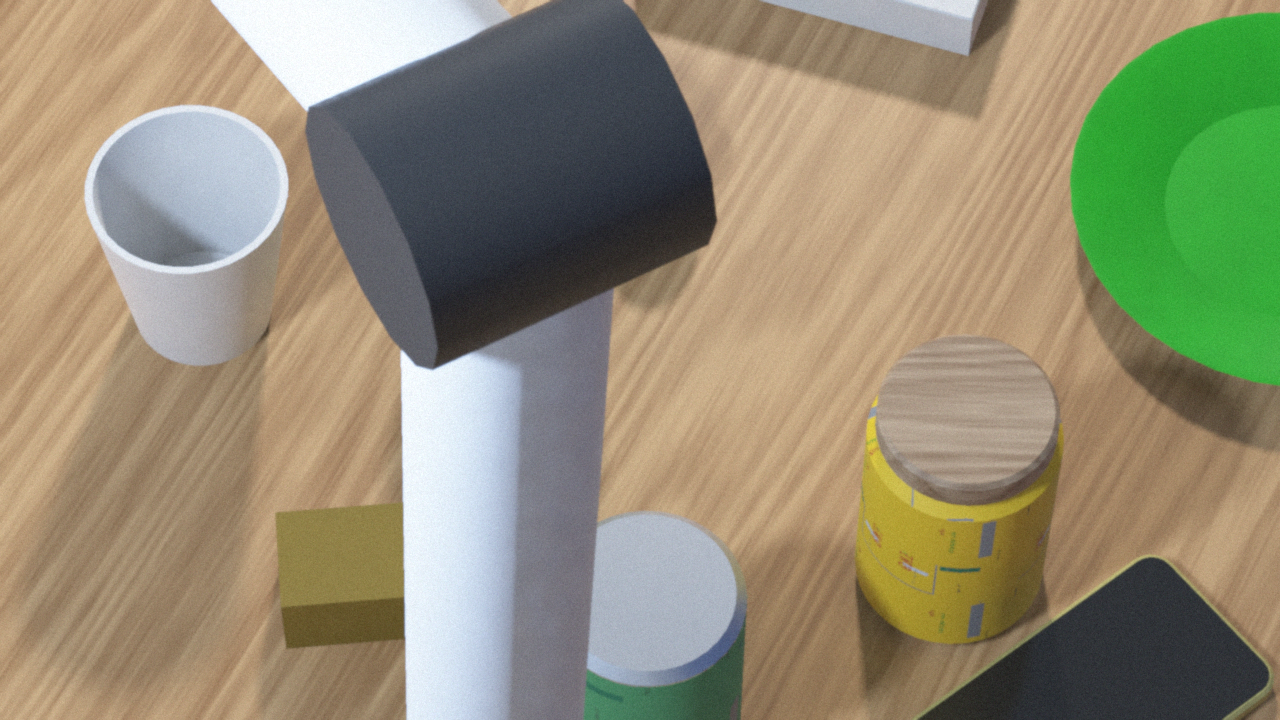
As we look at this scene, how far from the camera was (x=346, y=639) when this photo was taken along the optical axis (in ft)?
5.800

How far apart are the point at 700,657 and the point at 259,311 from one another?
281mm

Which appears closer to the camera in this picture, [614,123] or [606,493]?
[614,123]

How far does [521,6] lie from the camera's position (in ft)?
6.350

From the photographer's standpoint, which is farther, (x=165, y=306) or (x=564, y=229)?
(x=165, y=306)

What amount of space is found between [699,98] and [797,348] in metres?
0.131

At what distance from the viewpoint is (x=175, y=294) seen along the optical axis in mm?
1776

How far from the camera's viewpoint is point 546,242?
3.126ft

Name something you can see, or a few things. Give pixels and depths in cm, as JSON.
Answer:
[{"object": "jar", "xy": [958, 488], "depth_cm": 167.0}]

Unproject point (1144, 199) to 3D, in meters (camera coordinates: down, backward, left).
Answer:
(-0.067, -1.875, -0.211)

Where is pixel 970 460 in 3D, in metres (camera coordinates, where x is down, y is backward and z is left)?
(0.037, -1.675, -0.123)

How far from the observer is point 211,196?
183.7 centimetres

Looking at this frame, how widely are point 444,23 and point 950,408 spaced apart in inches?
28.61

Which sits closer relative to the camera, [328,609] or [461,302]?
[461,302]

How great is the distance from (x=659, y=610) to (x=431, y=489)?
1.922ft

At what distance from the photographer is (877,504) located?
171.1 centimetres

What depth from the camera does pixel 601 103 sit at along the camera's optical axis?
95.4cm

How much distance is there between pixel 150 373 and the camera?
1837 millimetres
